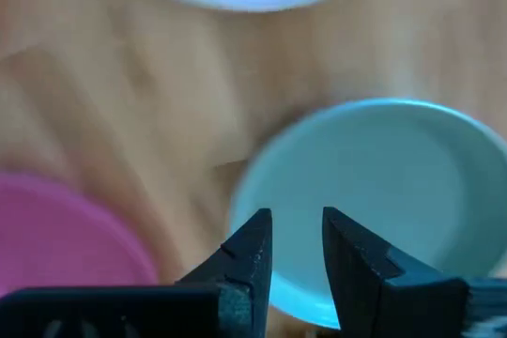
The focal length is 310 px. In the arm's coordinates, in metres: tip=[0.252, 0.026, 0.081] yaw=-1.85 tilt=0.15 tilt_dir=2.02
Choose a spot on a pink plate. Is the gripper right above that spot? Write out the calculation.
Pink plate: at (44, 239)
Spot straight below the gripper: (301, 140)
Error right in the picture ≈ -0.210 m
Error up in the picture ≈ -0.100 m
Picture right, in the arm's axes = (cos(yaw), sin(yaw)) = (cos(-1.85), sin(-1.85)) = (-0.276, -0.961)
Picture up, in the arm's axes = (-sin(yaw), cos(yaw)) = (0.961, -0.276)
Move = error right × picture right + error up × picture up = -0.210 × (-0.276, -0.961) + (-0.100) × (0.961, -0.276) = (-0.038, 0.229) m
Target = tip + move = (0.252, 0.026) + (-0.038, 0.229) = (0.214, 0.255) m
Length of the move = √((-0.038)² + 0.229²) = 0.232 m
Lined up (within 0.02 m)? 0.232 ≥ 0.02, so no
